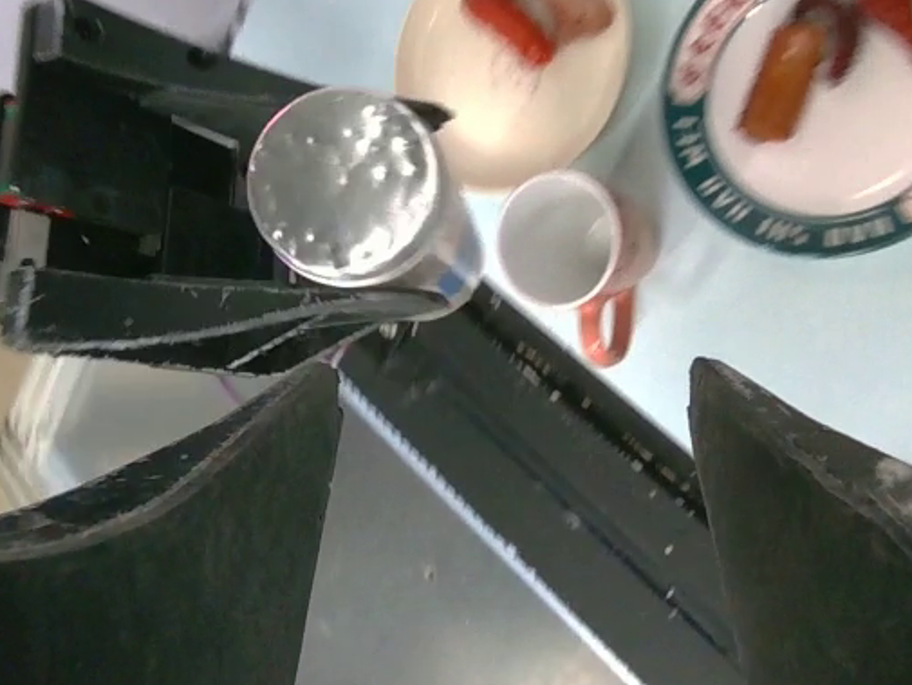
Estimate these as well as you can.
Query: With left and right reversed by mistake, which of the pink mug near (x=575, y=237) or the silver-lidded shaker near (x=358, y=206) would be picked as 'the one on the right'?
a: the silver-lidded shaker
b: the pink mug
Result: a
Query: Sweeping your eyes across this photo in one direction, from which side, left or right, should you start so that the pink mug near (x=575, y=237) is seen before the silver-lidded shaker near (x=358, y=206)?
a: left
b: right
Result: b
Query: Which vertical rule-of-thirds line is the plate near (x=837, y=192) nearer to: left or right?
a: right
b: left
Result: a
